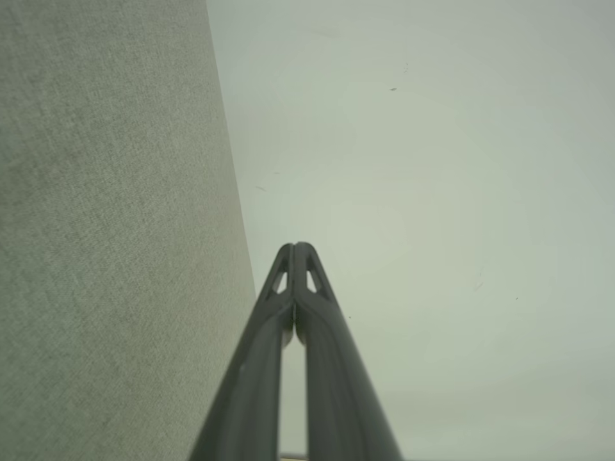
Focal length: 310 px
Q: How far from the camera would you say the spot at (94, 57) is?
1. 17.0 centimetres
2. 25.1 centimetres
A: 1.
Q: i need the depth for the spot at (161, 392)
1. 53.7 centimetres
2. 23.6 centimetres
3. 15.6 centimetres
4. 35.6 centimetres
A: 2.
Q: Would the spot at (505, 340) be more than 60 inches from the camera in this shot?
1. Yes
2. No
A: 2.
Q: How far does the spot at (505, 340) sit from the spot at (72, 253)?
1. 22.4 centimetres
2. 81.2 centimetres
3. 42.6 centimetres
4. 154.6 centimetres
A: 2.
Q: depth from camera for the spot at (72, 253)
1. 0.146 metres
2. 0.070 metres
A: 1.
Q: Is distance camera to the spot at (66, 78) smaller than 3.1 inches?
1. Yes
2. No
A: 2.
